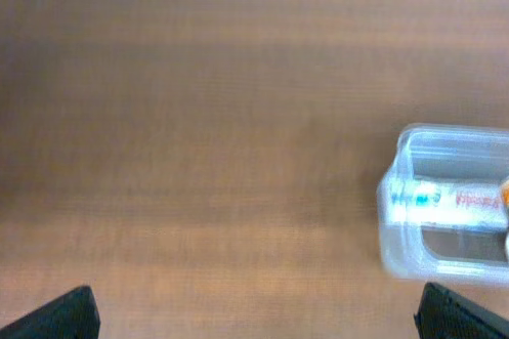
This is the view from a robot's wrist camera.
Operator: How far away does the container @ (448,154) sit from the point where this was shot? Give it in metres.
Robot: 0.336
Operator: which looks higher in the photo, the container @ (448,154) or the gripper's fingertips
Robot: the container @ (448,154)
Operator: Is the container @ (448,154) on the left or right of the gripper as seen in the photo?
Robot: right
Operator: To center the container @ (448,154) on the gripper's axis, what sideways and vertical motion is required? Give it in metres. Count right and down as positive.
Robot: (0.191, 0.047)
